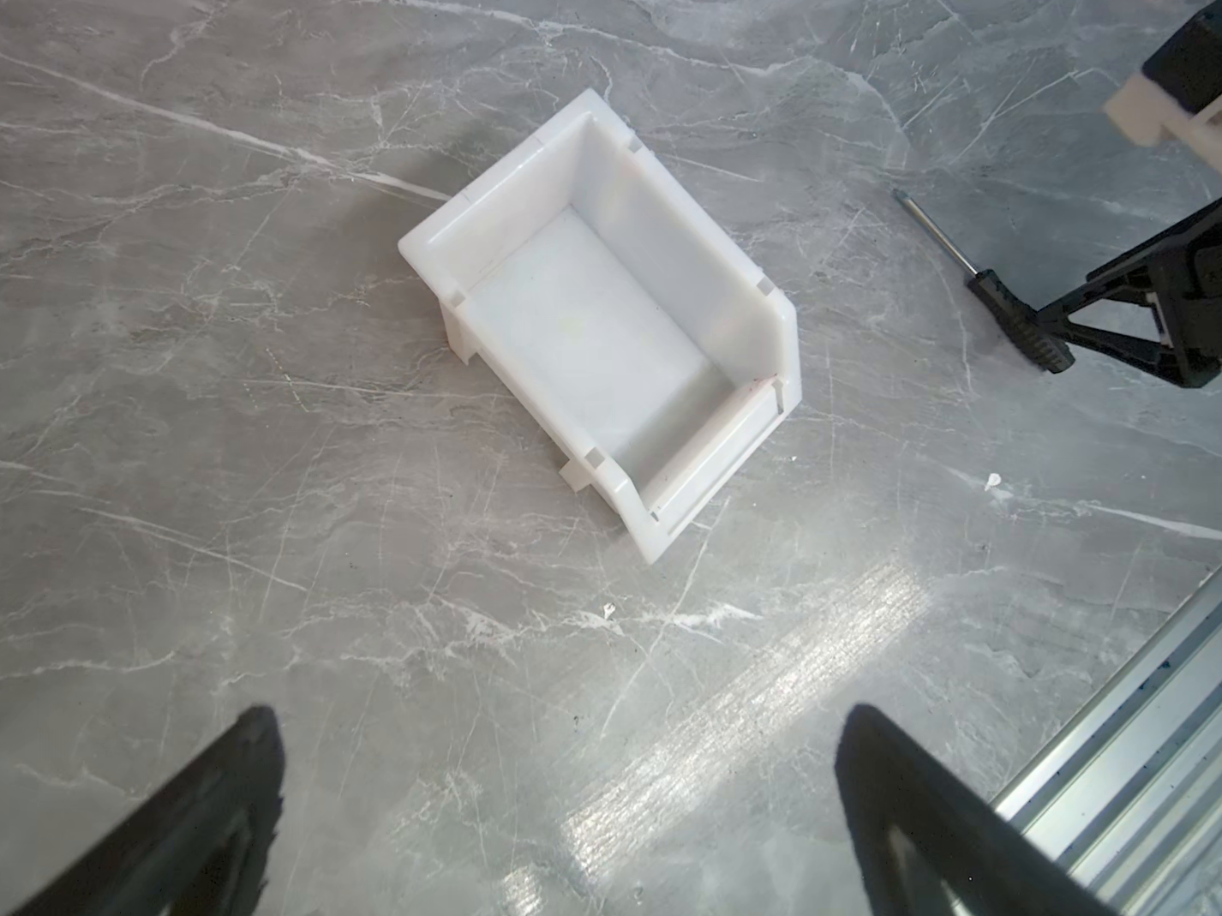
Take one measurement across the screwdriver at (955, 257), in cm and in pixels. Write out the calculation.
Real size ≈ 14.6 cm
Edge pixels: (892, 193), (1065, 369)
Size in the image = √((1065 − 892)² + (369 − 193)²) = 247 px
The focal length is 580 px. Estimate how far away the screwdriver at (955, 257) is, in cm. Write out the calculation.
Depth = focal length × real size / size in the image = 580 × 14.6 / 247 = 34.3 cm
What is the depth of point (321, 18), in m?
0.36
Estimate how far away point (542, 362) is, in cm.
32.2
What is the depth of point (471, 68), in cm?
35.9
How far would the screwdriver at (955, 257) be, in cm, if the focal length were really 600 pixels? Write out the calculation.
Depth = focal length × real size / size in the image = 600 × 14.6 / 247 = 35.5 cm
